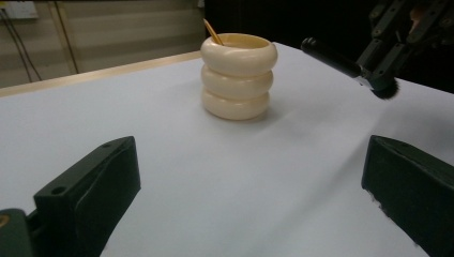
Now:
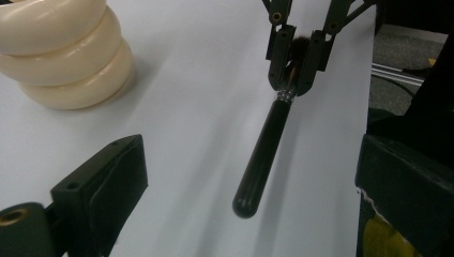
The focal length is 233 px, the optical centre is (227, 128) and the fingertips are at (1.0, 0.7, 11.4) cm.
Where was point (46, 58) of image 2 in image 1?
[228, 78]
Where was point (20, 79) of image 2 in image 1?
[206, 84]
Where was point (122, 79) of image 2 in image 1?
[258, 112]
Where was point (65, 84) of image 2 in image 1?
[228, 98]
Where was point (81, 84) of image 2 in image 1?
[235, 102]
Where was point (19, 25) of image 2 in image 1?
[230, 58]
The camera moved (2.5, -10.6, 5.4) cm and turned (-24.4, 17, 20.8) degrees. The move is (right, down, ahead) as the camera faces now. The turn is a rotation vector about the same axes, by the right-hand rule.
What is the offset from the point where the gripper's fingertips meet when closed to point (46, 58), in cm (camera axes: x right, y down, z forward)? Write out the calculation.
Match in image 1: (228, 78)
Lens distortion: small
With the camera's turn undone = (228, 78) rotated by (24.4, -17, -20.8) degrees = (104, -31)
Shift in y = -31 - 58 = -89 px
Pixels from centre = -31 - 128 = -159 px
Depth = (focal length * move down - pixels from centre * move ahead) / shift = (233 * (-10.6) - (-159) * 5.4) / (-89) = (-2469.8 - (-858.6)) / (-89) = -1611.2 / (-89) = 18.1 cm
Right of the camera: about -14.2 cm
Down from the camera: about -5.5 cm
Offset = (right, down, depth) - fingertips = (-14.2, -5.5, 18.1) - (1.0, 0.7, 11.4) = (-15.2, -6.2, 6.7) cm
Between the fingers? no
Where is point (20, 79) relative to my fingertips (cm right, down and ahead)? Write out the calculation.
Match in image 1: (206, 84)
Lens distortion: small
With the camera's turn undone = (206, 84) rotated by (24.4, -17, -20.8) degrees = (80, -15)
Shift in y = -15 - 79 = -94 px
Pixels from centre = -15 - 128 = -143 px
Depth = (focal length * move down - pixels from centre * move ahead) / shift = (233 * (-10.6) - (-143) * 5.4) / (-94) = (-2469.8 - (-772.2)) / (-94) = -1697.6 / (-94) = 18.1 cm
Right of the camera: about -16.2 cm
Down from the camera: about -3.9 cm
Offset = (right, down, depth) - fingertips = (-16.2, -3.9, 18.1) - (1.0, 0.7, 11.4) = (-17.2, -4.6, 6.7) cm
Between the fingers? no
